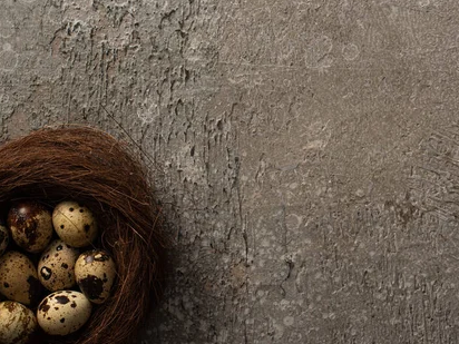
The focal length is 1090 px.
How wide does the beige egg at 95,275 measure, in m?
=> 0.024 m
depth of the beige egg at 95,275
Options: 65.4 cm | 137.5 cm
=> 65.4 cm
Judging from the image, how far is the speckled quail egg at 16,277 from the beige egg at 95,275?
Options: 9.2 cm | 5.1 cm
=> 5.1 cm
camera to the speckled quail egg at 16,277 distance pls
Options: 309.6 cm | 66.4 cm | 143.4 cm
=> 66.4 cm
